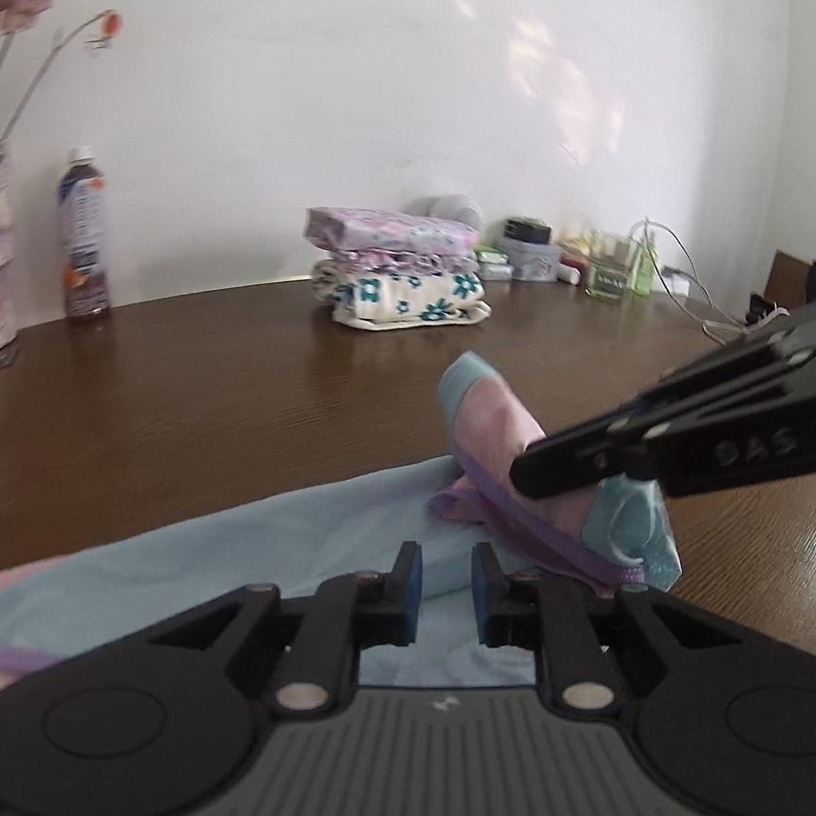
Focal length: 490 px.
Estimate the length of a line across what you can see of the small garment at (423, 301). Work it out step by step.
Physical span ≈ 19.9 cm
Edge pixels: (315, 292), (490, 308)
Span in the image = √((490 - 315)² + (308 - 292)²) = 176 px
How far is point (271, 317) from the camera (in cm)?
49.3
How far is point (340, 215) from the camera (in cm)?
43.8
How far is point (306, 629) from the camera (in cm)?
7.9
